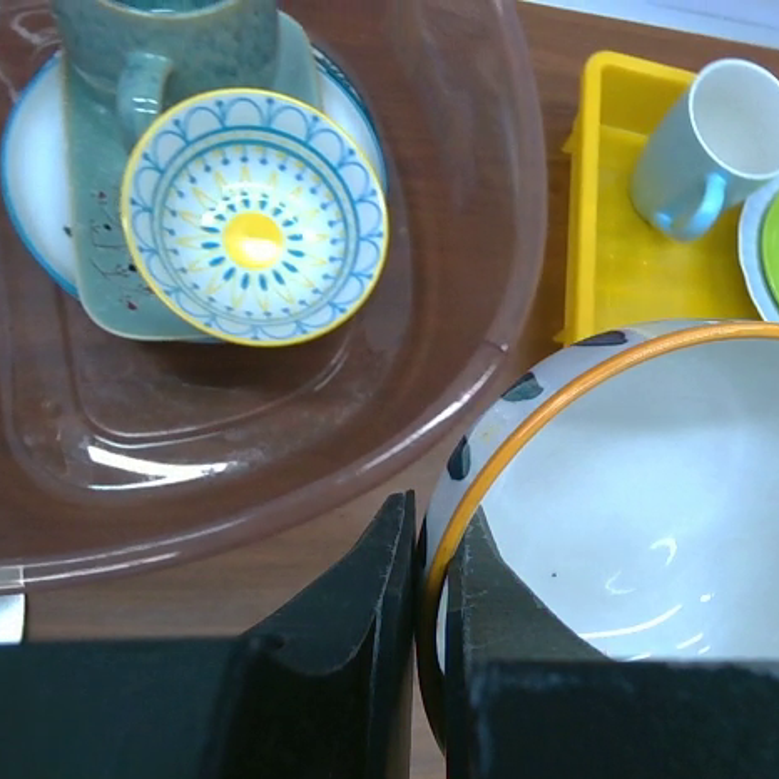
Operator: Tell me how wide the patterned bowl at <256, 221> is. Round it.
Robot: 0.12m.
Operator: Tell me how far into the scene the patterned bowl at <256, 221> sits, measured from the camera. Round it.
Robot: 0.35m.
